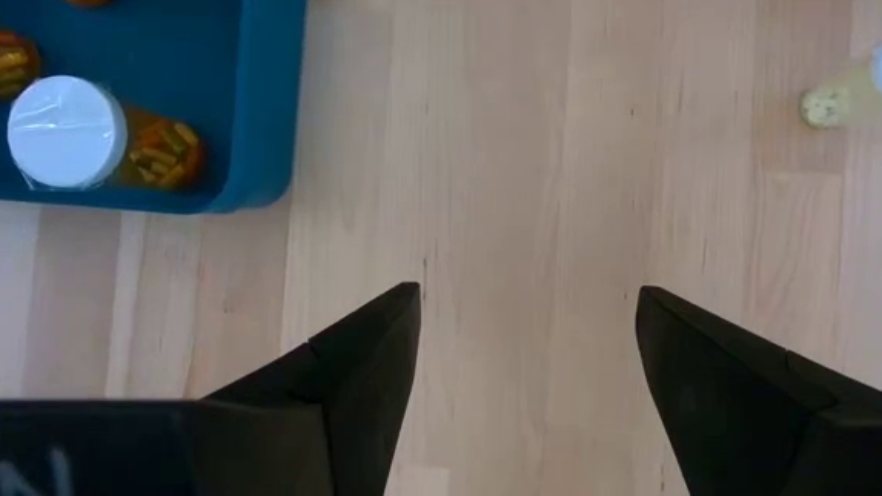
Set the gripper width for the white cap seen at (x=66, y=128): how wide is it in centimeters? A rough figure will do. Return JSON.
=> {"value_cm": 5}
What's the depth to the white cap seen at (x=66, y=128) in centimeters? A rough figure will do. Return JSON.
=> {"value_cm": 20}
